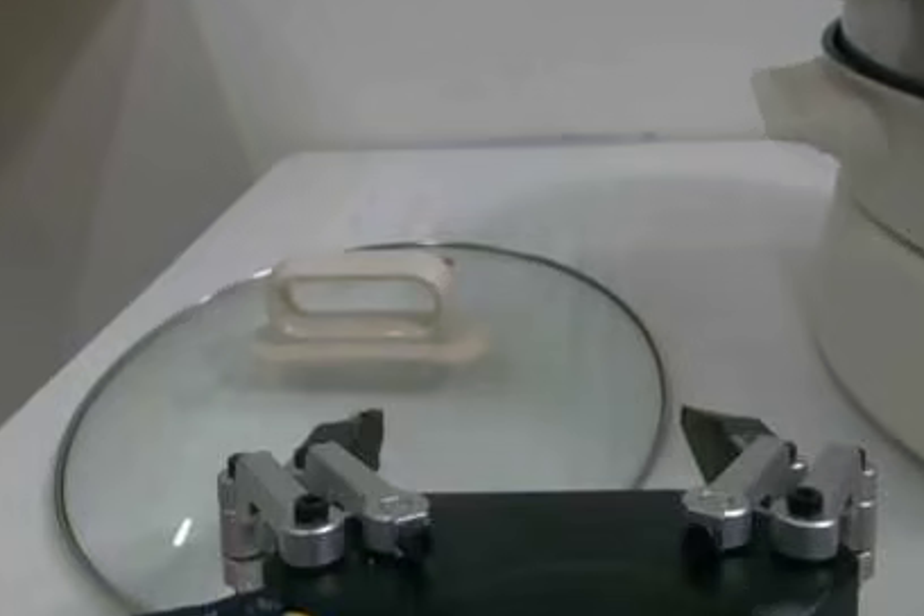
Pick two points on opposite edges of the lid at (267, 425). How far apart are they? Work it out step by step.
True size ≈ 29.0 cm
Opposite edges: (55, 482), (642, 325)
Apparent size = √((642 - 55)² + (482 - 325)²) = 608 px
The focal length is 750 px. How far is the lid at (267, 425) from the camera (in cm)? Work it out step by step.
Distance from the camera = focal length · true size / apparent size = 750 · 29.0 / 608 = 35.8 cm
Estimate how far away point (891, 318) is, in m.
0.286
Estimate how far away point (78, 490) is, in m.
0.321
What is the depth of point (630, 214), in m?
0.532
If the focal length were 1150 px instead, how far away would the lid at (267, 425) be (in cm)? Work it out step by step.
Distance from the camera = focal length · true size / apparent size = 1150 · 29.0 / 608 = 54.9 cm
